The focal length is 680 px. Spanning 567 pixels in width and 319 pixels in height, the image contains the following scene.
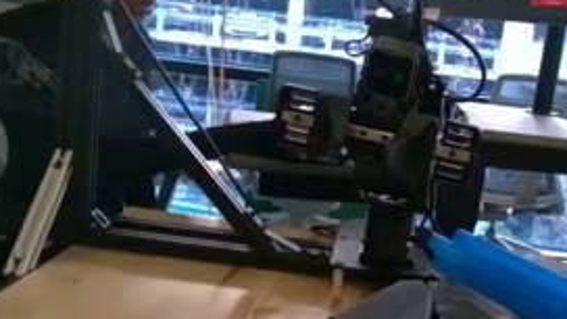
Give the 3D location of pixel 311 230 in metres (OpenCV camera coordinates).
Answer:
(0.038, 0.090, 0.853)

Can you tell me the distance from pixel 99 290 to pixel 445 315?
608 mm

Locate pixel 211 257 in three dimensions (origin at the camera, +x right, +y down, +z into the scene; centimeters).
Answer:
(-7.8, 11.2, 77.5)

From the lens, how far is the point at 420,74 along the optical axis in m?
0.61

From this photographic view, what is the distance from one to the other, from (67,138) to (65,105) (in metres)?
0.04

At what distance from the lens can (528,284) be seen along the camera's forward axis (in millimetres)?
482

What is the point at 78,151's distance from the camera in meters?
0.78

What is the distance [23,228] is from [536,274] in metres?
0.52

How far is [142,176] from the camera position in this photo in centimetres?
87.0

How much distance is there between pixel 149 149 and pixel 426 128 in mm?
390

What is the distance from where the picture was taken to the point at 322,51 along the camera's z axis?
3.24m

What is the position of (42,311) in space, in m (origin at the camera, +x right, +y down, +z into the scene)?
(-0.204, 0.132, 0.603)

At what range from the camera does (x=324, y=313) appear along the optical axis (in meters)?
0.65

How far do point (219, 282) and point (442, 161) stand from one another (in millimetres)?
265

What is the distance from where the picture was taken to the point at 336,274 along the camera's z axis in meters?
0.74

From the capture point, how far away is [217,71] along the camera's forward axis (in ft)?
10.96

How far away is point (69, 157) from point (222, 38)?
259.2cm

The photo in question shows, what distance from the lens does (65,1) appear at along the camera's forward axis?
75.2cm
